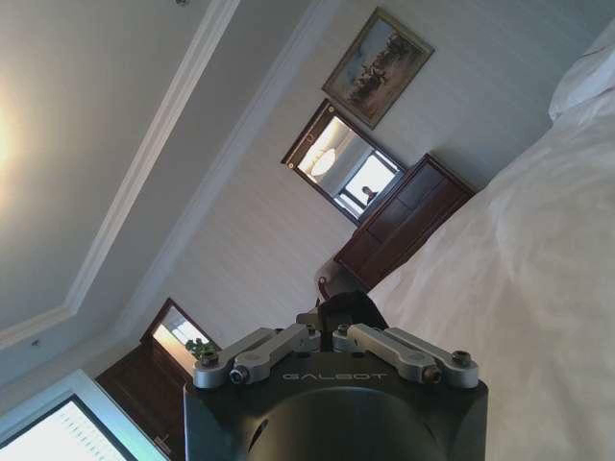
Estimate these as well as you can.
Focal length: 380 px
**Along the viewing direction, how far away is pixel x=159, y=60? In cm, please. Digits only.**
251

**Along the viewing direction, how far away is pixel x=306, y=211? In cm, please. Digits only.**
379

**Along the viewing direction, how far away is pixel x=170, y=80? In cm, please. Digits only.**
273

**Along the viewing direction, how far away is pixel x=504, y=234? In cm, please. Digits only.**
69

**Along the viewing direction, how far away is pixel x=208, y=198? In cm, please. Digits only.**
412

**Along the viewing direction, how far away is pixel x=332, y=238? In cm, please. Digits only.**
374

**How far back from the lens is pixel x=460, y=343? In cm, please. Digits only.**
52

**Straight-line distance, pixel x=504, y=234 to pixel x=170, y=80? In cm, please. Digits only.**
268

